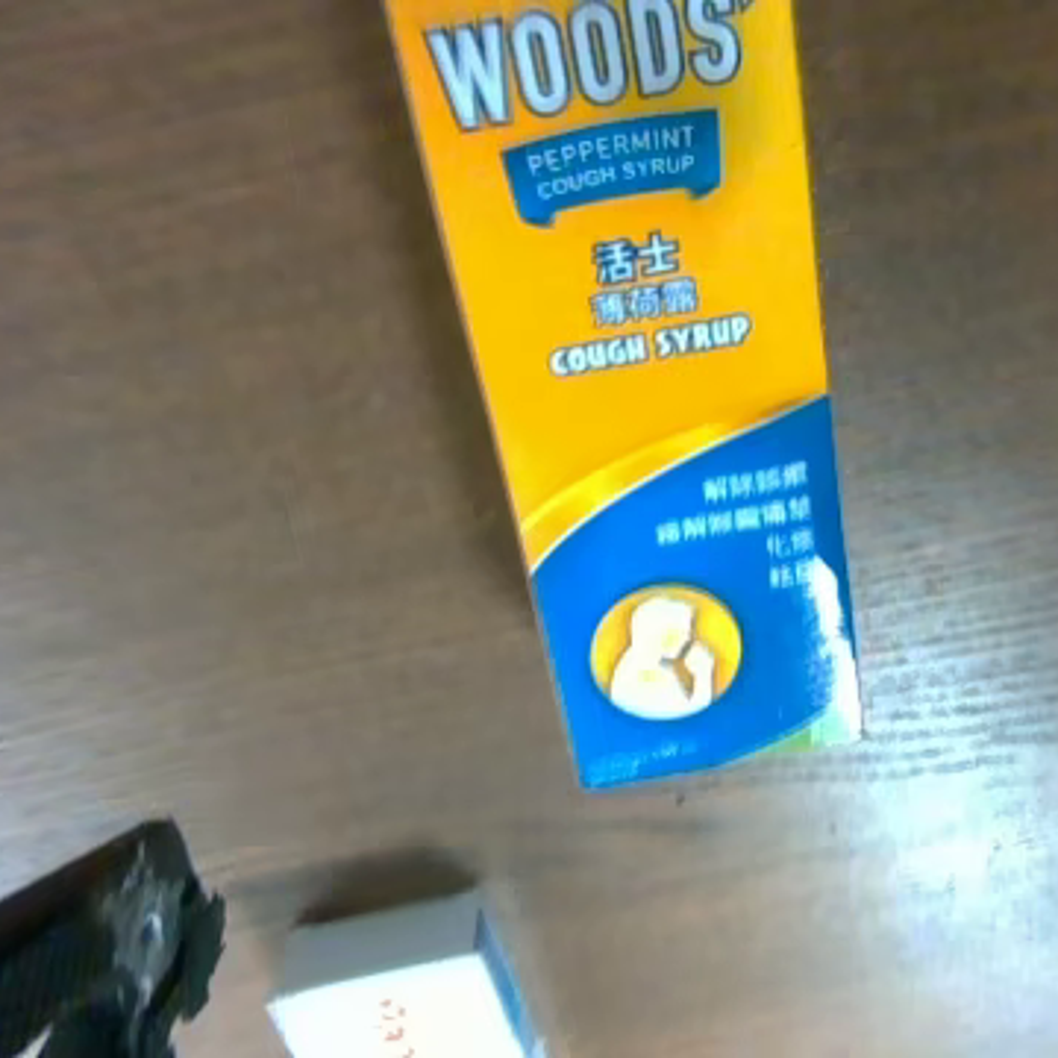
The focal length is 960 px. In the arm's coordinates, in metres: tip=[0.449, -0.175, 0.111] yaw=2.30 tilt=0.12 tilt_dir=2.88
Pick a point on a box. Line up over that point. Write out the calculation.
Box: pixel (606, 107)
Where the gripper would land: (611, 573)
Error right in the picture ≈ -0.001 m
Error up in the picture ≈ 0.074 m
Picture right, in the arm's axes = (cos(yaw), sin(yaw)) = (cos(2.30), sin(2.30)) = (-0.666, 0.746)
Picture up, in the arm's axes = (-sin(yaw), cos(yaw)) = (-0.746, -0.666)
Move = error right · picture right + error up · picture up = -0.001 · (-0.666, 0.746) + 0.074 · (-0.746, -0.666) = (-0.055, -0.050) m
New position = tip + move = (0.449, -0.175) + (-0.055, -0.050) = (0.394, -0.225) m
Length of the move = √((-0.055)² + (-0.050)²) = 0.074 m
Lined up to begin with (within 0.02 m)? 0.074 ≥ 0.02, so no
